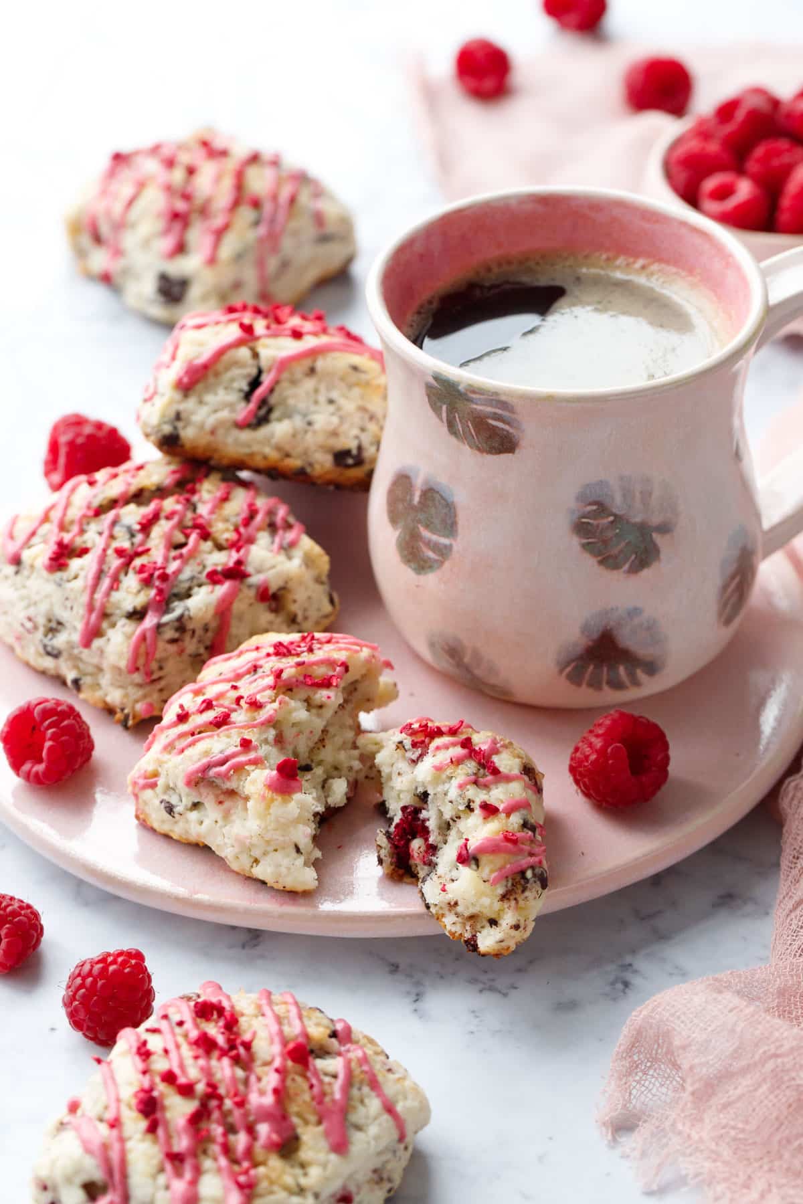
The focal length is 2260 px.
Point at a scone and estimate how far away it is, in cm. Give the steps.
Pixel: (207, 227)
Edges: (67, 224), (352, 231)
Span in pixels = √((352 − 67)² + (231 − 224)²) = 285 px
Real span ≈ 8.0 cm
Depth = focal length × real span / span in pixels = 2260 × 8.0 / 285 = 63.4 cm
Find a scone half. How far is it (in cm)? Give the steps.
Pixel: (263, 752)
Edges: (187, 842), (355, 639)
Span in pixels = √((355 − 187)² + (842 − 639)²) = 264 px
Real span ≈ 5.2 cm
Depth = focal length × real span / span in pixels = 2260 × 5.2 / 264 = 44.5 cm
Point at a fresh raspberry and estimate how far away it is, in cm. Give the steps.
Pixel: (620, 760)
Edges: (575, 785), (665, 736)
Span in pixels = √((665 − 575)² + (785 − 736)²) = 102 px
Real span ≈ 2.0 cm
Depth = focal length × real span / span in pixels = 2260 × 2.0 / 102 = 44.3 cm
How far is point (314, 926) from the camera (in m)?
0.435
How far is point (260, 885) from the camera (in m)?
0.440
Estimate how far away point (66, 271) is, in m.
0.673
